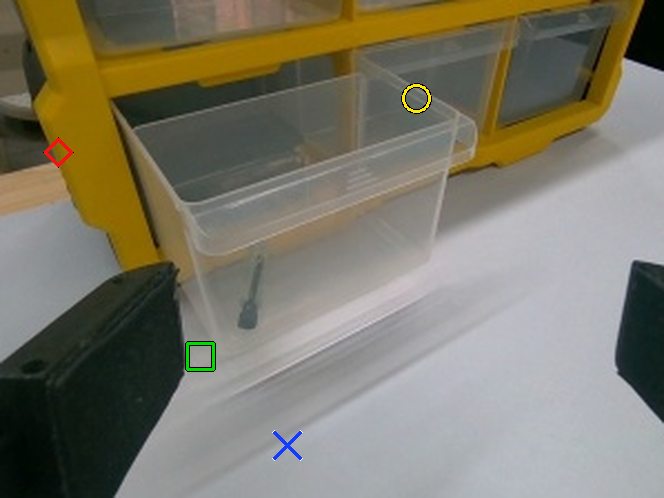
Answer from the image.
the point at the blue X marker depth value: 7.8 inches
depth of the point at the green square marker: 9.1 inches
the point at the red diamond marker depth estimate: 7.4 inches
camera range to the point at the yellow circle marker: 8.4 inches
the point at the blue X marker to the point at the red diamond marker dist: 5.8 inches
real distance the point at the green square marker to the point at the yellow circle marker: 6.1 inches
